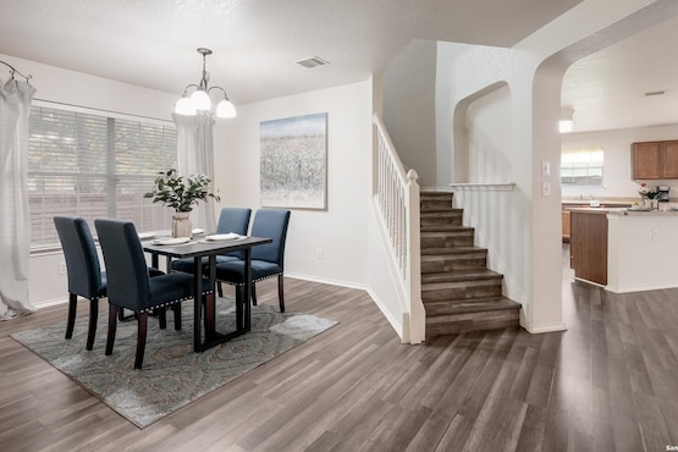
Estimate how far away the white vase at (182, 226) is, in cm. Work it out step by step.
Endpoints: (182, 212), (182, 237)
Real size ≈ 21.9 cm
Size in the image = 237 - 212 = 25 px
Focal length ≈ 350 px
Depth = focal length * real size / size in the image = 350 * 21.9 / 25 = 306.6 cm
